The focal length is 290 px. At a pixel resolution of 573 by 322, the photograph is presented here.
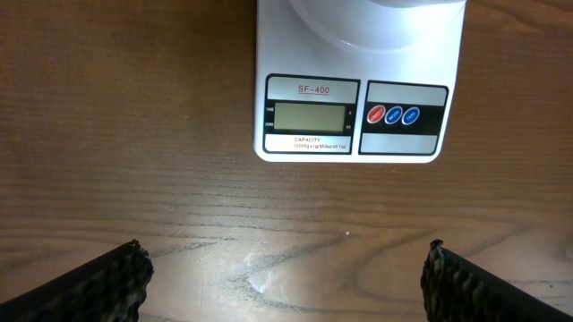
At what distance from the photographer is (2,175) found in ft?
0.639

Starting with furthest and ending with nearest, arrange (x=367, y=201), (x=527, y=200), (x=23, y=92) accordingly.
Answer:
(x=527, y=200)
(x=367, y=201)
(x=23, y=92)

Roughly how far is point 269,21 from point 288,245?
0.171 metres

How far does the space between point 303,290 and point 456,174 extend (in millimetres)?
173

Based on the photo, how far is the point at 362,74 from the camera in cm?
20.8

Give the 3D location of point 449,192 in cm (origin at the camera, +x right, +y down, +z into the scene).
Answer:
(14.8, 2.9, 26.6)

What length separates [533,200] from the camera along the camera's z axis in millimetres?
287

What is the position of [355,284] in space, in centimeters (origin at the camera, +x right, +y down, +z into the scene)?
(6.1, 11.2, 26.3)

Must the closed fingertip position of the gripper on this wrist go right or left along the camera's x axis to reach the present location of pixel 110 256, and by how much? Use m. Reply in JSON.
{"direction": "left", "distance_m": 0.050}

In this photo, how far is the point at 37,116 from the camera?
19.3cm

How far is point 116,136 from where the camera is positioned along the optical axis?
204mm

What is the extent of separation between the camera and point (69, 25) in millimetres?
187

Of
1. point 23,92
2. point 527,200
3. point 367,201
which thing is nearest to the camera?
point 23,92

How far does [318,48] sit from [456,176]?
0.571 feet

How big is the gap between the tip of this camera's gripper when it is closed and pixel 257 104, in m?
0.130

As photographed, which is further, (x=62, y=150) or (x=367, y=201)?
(x=367, y=201)

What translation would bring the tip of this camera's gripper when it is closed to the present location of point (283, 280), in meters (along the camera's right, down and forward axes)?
(-0.004, 0.068, 0.153)

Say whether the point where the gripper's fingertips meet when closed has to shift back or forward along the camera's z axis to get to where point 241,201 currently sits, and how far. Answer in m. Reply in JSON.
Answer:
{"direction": "forward", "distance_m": 0.134}

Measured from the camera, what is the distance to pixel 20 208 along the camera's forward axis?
0.200 meters

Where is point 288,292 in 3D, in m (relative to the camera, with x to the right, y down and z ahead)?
(0.000, 0.113, 0.251)

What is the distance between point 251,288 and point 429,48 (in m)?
0.235

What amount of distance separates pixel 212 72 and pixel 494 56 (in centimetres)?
24.0

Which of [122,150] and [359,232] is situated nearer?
[122,150]

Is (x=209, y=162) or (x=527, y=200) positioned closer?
(x=209, y=162)

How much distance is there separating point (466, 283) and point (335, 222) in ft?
0.565

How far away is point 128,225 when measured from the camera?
21.6 cm

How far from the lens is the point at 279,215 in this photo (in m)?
0.237
